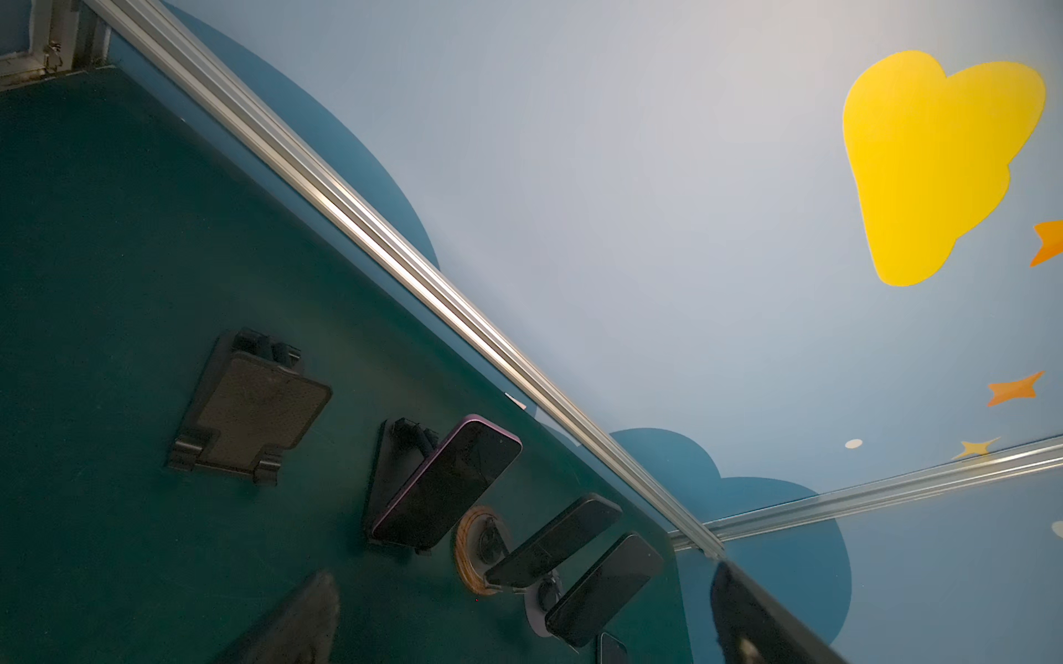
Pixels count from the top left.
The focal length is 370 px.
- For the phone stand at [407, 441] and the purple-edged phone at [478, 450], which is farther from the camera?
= phone stand
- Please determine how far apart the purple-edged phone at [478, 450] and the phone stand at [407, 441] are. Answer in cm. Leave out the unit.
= 13.1
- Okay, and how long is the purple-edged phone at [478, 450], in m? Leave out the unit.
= 0.146
